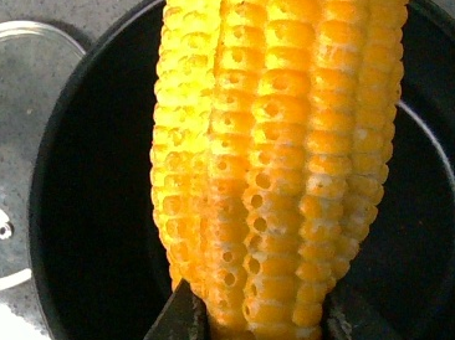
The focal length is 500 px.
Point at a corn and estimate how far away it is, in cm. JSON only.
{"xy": [280, 68], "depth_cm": 8.2}
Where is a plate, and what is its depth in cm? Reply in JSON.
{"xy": [445, 263], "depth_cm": 19.9}
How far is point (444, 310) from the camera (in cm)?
19.2
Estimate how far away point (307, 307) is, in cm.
8.1
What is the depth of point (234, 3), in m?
0.08
